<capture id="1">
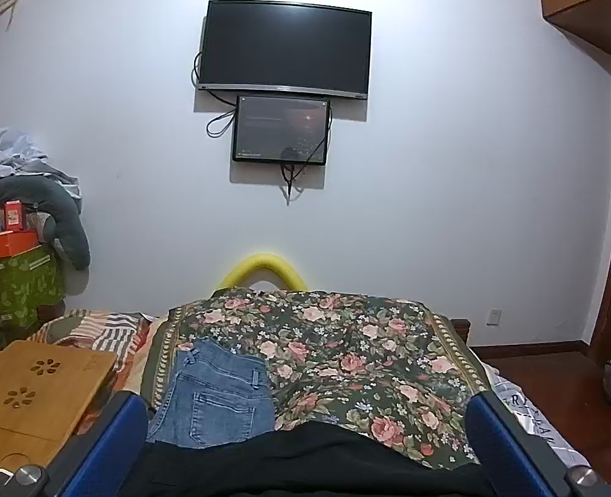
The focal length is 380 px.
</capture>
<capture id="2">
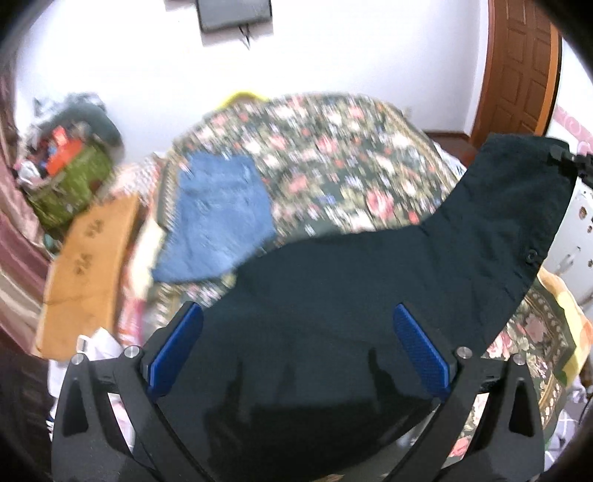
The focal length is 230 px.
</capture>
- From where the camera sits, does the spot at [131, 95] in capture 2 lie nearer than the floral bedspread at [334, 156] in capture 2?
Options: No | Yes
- No
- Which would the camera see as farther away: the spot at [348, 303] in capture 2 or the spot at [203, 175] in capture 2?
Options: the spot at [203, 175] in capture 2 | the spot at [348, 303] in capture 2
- the spot at [203, 175] in capture 2
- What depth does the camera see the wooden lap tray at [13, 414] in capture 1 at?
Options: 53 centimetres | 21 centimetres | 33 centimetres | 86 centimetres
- 53 centimetres
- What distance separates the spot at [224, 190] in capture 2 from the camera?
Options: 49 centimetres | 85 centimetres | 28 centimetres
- 49 centimetres
